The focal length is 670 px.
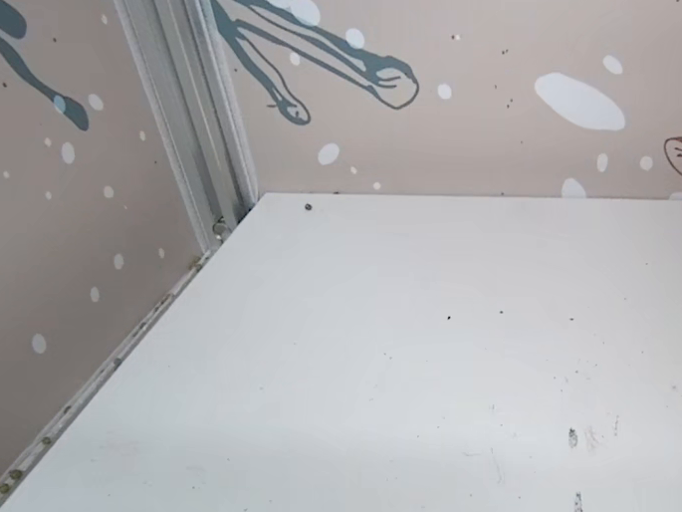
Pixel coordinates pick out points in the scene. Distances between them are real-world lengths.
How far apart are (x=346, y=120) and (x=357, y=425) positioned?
0.900ft

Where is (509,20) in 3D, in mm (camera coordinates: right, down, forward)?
(114, -143, 456)

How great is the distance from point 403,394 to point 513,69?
25.2cm

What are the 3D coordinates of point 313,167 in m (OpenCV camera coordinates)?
(-0.015, -0.060, 0.553)

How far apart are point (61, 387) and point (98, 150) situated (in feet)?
0.456

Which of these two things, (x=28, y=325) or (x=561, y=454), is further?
(x=28, y=325)

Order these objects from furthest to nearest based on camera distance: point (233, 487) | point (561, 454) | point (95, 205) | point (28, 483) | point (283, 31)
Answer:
point (283, 31), point (95, 205), point (28, 483), point (233, 487), point (561, 454)

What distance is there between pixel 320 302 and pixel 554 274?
13.4 centimetres

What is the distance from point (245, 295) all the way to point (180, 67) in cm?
18.2

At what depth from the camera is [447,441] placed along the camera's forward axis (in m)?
0.284

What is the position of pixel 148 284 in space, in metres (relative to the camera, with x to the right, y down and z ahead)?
(-0.127, 0.023, 0.518)

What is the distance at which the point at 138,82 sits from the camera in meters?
0.515

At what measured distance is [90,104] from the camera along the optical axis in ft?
1.557

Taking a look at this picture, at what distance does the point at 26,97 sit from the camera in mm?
433

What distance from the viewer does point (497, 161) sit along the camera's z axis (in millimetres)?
499

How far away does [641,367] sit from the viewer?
29.7 centimetres

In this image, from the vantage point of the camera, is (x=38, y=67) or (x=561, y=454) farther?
(x=38, y=67)

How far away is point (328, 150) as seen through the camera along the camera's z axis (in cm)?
54.2

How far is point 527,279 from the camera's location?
0.378 m

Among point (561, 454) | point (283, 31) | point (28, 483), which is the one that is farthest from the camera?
point (283, 31)

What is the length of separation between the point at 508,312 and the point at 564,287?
38mm

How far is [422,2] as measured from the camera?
18.57 inches
